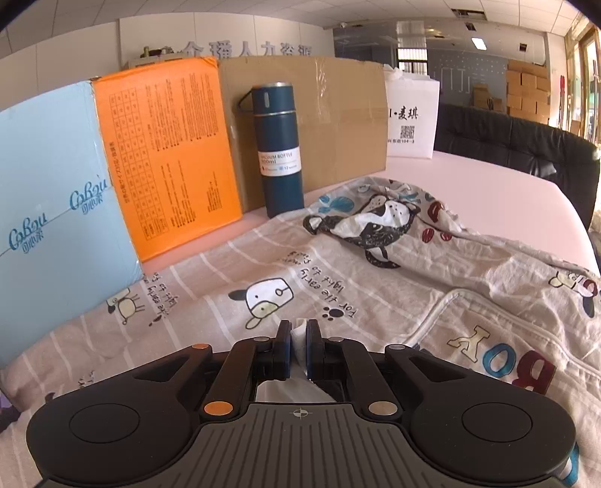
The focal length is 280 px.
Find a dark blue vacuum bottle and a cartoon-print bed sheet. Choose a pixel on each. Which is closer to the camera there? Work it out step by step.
Dark blue vacuum bottle: pixel (278, 149), depth ≈ 38.8 cm
Cartoon-print bed sheet: pixel (338, 285), depth ≈ 29.0 cm
Compare the depths: 29.0 < 38.8
Closer: cartoon-print bed sheet
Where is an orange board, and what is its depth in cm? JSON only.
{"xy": [169, 158], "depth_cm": 34.9}
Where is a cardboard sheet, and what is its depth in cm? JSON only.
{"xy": [338, 124], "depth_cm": 52.0}
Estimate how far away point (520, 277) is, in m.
0.22
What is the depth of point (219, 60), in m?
0.34
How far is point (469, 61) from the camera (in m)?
3.88
